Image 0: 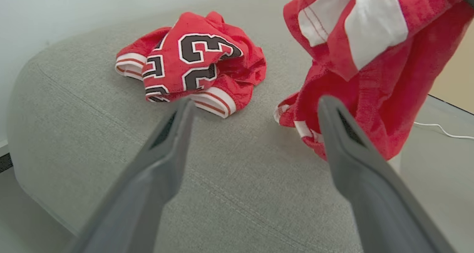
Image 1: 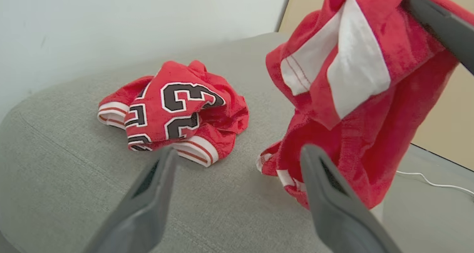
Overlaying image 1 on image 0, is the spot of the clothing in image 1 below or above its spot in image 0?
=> below
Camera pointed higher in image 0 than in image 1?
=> no
